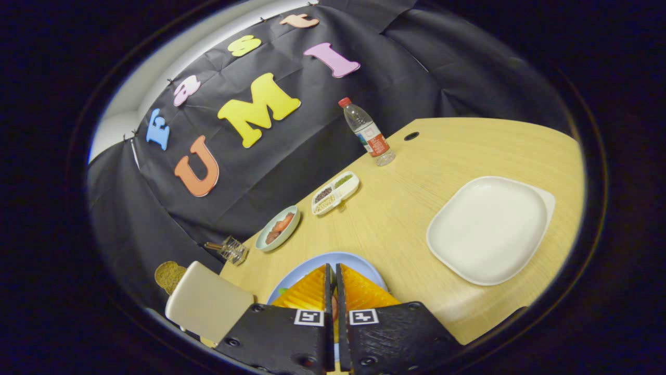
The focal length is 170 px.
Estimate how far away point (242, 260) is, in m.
0.50
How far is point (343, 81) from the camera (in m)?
0.65
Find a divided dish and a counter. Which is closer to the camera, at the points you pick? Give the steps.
Divided dish: pixel (335, 192), depth ≈ 48.0 cm
Counter: pixel (406, 208), depth ≈ 26.4 cm
Compare the depths: 26.4 < 48.0
Answer: counter
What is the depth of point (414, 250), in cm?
18.1
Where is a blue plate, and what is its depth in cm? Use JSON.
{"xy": [333, 259], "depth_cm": 22.8}
